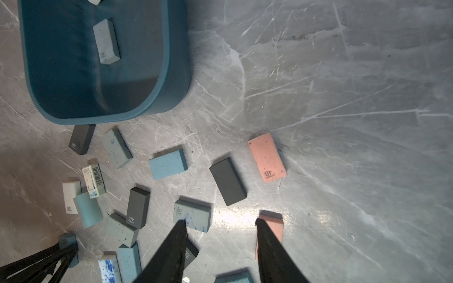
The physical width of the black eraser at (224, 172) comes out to 0.026 metres.
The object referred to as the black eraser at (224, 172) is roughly 0.045 metres long.
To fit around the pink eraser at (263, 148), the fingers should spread 0.023 metres.
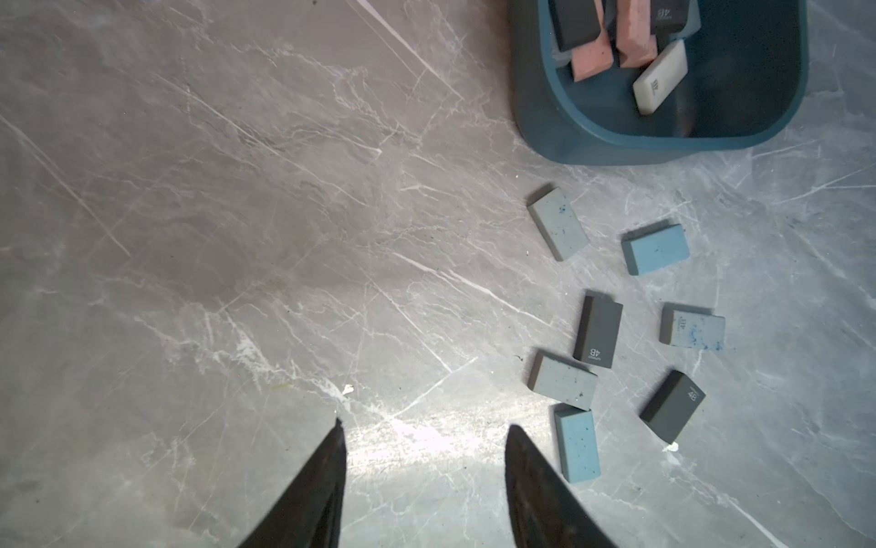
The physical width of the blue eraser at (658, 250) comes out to 0.025 metres.
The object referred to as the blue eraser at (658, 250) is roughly 0.048 metres long.
